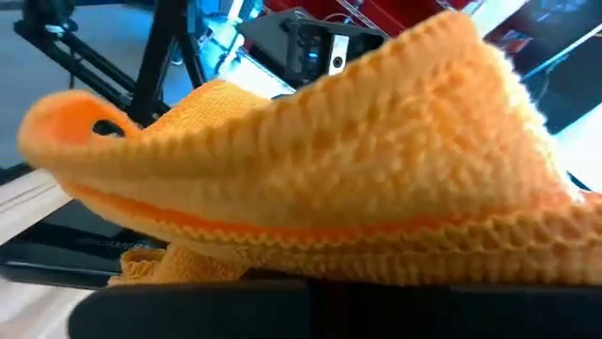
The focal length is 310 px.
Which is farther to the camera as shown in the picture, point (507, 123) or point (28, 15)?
point (28, 15)

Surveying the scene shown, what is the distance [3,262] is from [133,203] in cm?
39.6

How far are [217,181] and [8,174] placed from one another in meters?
0.523

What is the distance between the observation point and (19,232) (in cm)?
37.9

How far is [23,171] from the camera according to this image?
427 millimetres

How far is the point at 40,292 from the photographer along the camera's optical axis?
13.90 inches

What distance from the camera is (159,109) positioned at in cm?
61.9

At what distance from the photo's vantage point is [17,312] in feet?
1.091

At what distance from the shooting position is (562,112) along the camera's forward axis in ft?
7.865

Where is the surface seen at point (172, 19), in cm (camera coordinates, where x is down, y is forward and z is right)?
(-24.0, 47.6, -20.4)

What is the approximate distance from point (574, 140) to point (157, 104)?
131.30 inches

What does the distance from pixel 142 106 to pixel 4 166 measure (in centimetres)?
22.9

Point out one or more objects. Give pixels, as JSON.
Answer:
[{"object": "cloth", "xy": [357, 179]}]

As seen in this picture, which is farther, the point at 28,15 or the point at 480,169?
the point at 28,15

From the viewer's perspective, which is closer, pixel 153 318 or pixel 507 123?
pixel 153 318

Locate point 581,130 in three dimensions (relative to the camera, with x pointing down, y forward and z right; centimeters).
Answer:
(-34.4, 256.4, 239.5)

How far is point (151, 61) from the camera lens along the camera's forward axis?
0.524m

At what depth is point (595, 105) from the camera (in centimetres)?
237.4
